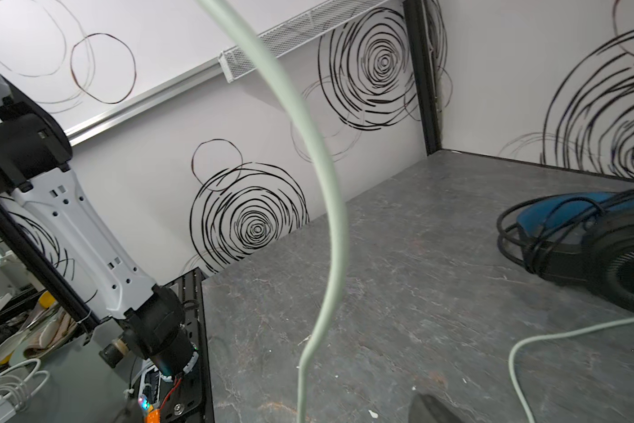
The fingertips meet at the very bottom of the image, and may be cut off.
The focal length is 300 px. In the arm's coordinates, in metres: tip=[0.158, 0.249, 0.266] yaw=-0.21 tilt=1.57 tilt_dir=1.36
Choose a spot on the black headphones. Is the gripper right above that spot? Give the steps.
Black headphones: at (631, 243)
Going straight down, the gripper lands: below the picture
Gap right in the picture ≈ 0.306 m
Gap up in the picture ≈ 0.188 m
Picture right, in the arm's axes = (cos(yaw), sin(yaw)) = (cos(-0.21), sin(-0.21)) = (0.978, -0.208)
Picture up, in the arm's axes = (-sin(yaw), cos(yaw)) = (0.208, 0.978)
Move = gap right × picture right + gap up × picture up = 0.306 × (0.978, -0.208) + 0.188 × (0.208, 0.978) = (0.338, 0.120) m
Target = tip + move = (0.158, 0.249) + (0.338, 0.120) = (0.496, 0.369) m
Length of the move = √(0.338² + 0.120²) = 0.359 m
Lined up (within 0.02 m)? 0.359 ≥ 0.02, so no
